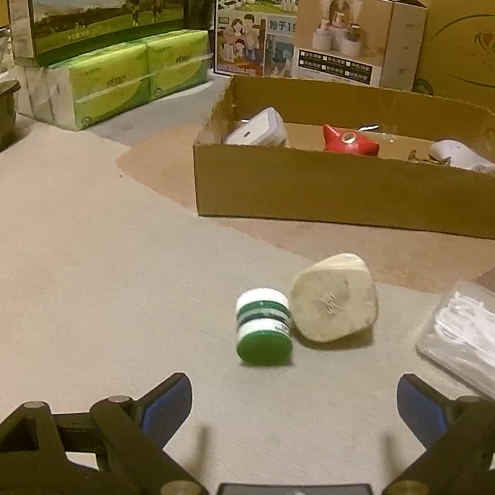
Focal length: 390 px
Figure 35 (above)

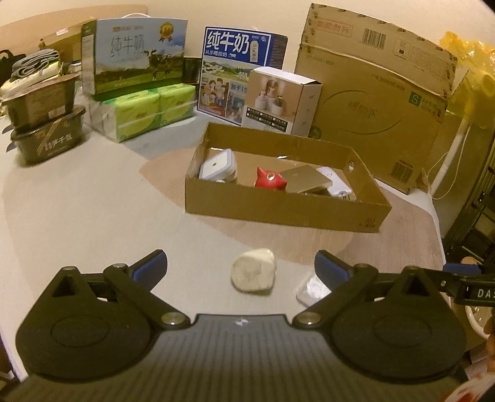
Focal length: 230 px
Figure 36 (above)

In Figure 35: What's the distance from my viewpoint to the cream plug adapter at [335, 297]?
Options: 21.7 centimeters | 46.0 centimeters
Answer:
21.7 centimeters
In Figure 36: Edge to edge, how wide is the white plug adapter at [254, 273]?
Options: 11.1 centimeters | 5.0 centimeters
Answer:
5.0 centimeters
